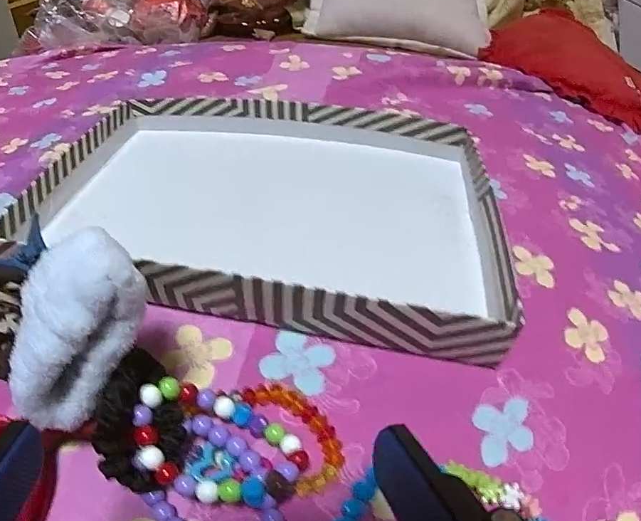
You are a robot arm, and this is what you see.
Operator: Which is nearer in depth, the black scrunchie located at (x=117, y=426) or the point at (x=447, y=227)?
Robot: black scrunchie located at (x=117, y=426)
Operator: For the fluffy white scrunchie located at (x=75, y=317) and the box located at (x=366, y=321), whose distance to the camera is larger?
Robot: box
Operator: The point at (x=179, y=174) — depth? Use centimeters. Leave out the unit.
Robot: 34.8
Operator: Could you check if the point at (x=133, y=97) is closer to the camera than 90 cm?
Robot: Yes.
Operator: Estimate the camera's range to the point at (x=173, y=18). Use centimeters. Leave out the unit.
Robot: 80.5
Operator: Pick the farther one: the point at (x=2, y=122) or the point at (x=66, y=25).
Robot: point at (x=66, y=25)
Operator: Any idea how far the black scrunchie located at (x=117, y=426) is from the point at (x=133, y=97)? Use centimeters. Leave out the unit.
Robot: 48.1
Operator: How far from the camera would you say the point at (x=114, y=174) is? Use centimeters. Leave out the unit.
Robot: 34.9
